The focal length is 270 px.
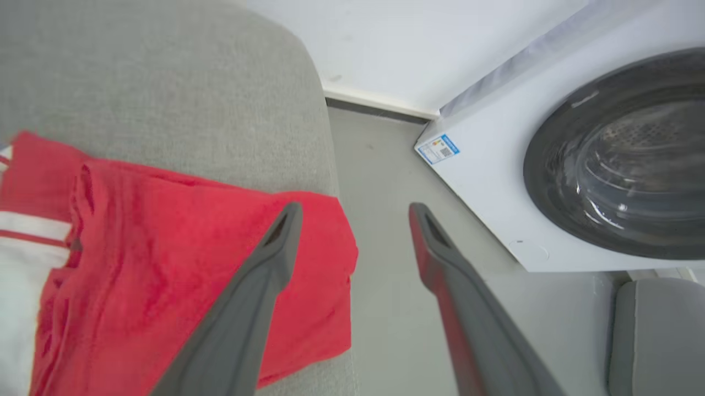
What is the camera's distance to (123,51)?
0.673 ft

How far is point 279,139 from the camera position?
255 mm

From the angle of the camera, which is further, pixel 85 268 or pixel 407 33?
pixel 407 33

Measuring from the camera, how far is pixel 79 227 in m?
0.140

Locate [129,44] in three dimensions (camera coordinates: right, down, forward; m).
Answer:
(-0.178, -0.120, 0.209)

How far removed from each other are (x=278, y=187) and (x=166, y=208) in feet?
0.307

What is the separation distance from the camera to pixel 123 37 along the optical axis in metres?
0.209

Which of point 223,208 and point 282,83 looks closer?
point 223,208

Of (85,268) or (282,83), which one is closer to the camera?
(85,268)

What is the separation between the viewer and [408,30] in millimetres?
514

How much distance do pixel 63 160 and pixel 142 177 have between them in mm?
47

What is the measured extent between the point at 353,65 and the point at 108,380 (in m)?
0.605

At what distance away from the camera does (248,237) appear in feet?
0.607

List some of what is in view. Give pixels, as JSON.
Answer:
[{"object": "white front-loading washing machine", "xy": [495, 181]}, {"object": "pale floor", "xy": [380, 165]}]

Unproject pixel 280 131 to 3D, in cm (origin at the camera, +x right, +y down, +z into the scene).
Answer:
(-6.8, -5.9, 25.9)

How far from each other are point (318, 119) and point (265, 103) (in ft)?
0.188

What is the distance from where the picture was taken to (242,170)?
22.5 cm

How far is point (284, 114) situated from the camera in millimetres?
269
